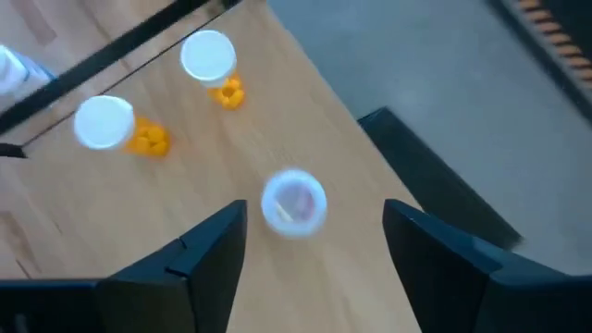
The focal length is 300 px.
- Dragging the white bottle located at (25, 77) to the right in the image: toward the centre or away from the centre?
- toward the centre
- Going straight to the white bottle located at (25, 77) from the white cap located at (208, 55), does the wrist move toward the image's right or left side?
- left
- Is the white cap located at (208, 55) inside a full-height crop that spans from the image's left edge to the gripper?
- yes
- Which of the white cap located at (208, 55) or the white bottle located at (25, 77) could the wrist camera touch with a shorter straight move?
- the white cap
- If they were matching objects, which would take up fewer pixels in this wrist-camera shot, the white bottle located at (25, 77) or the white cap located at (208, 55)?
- the white bottle
